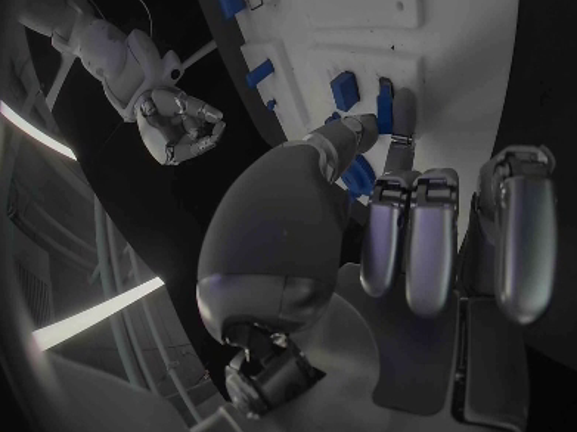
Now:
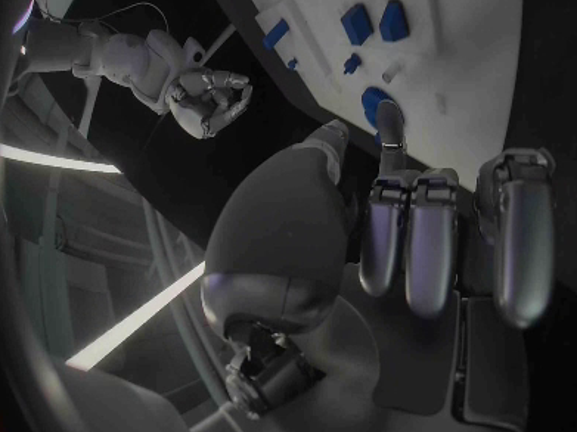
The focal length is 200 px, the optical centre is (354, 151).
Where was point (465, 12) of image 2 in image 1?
[450, 104]
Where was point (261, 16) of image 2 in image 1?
[247, 49]
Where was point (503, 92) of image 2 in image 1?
[476, 177]
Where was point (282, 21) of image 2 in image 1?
[268, 61]
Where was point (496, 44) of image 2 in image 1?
[475, 137]
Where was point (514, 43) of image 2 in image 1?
[491, 138]
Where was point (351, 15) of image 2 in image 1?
[341, 81]
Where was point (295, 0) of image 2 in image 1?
[285, 46]
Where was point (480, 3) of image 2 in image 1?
[465, 99]
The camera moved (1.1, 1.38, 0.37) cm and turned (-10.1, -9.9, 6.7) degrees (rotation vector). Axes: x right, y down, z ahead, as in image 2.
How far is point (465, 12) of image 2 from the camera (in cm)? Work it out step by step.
Same point in image 1: (450, 104)
Lens distortion: too large to triangulate
Estimated depth ≈ 9.6 cm
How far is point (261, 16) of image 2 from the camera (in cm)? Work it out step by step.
Same point in image 1: (247, 49)
Lens distortion: too large to triangulate
Estimated depth ≈ 27.9 cm
